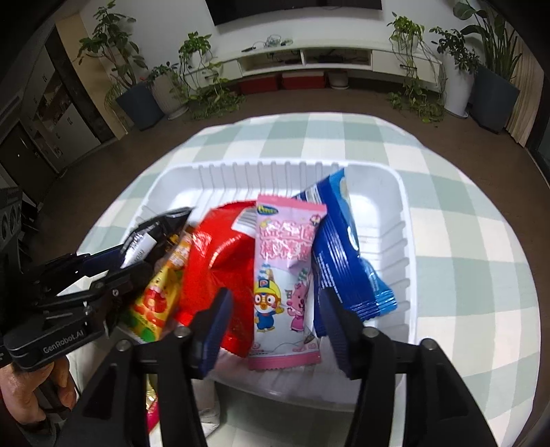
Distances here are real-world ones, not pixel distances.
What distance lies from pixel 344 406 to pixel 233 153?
293 millimetres

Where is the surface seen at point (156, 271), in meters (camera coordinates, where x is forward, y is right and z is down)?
(0.151, -0.097, 0.027)

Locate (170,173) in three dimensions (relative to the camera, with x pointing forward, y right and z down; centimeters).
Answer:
(23.7, -13.4, -8.2)

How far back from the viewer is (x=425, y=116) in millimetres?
963

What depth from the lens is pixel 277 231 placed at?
0.431ft

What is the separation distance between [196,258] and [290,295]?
68mm

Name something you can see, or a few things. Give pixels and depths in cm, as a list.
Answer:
- black packet [155,227]: 16.0 cm
- pink cartoon packet [285,275]: 12.3 cm
- blue packet [340,248]: 13.2 cm
- white ribbed tray [405,206]: 14.4 cm
- red packet [220,258]: 13.4 cm
- yellow packet [162,296]: 14.2 cm

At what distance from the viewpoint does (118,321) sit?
13.3cm

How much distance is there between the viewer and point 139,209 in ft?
0.692

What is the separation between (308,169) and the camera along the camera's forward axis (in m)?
0.192

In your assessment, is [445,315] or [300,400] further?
[445,315]

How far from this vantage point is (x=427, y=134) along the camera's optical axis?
0.889 meters

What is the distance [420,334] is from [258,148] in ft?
0.896

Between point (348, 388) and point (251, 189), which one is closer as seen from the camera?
point (348, 388)

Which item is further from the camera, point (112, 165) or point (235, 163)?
point (112, 165)

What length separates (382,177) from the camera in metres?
0.170

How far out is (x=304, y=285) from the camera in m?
0.127

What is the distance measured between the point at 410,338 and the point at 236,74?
1.816m
